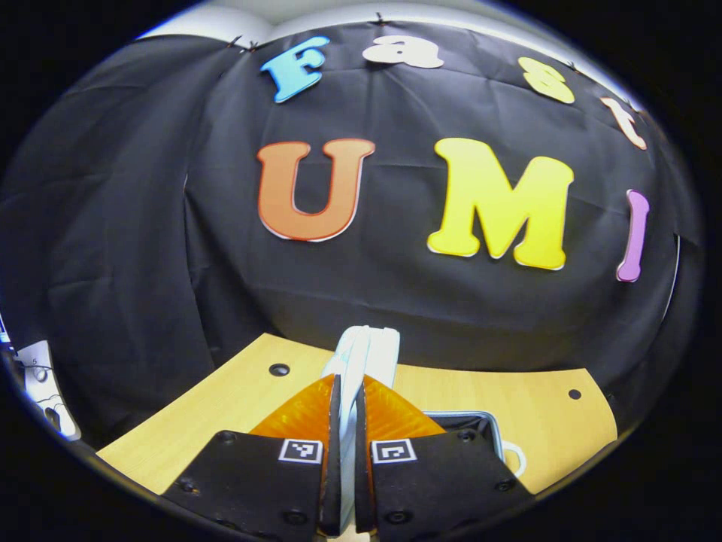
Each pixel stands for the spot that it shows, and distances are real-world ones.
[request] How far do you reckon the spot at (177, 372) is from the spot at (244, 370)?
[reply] 0.386 meters
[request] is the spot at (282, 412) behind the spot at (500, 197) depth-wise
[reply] no
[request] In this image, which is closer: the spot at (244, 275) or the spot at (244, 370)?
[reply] the spot at (244, 370)
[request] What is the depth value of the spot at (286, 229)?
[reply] 0.556 meters
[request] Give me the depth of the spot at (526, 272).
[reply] 0.438 meters
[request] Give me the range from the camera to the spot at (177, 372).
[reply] 0.569 meters
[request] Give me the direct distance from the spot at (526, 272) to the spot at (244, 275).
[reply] 0.710 meters
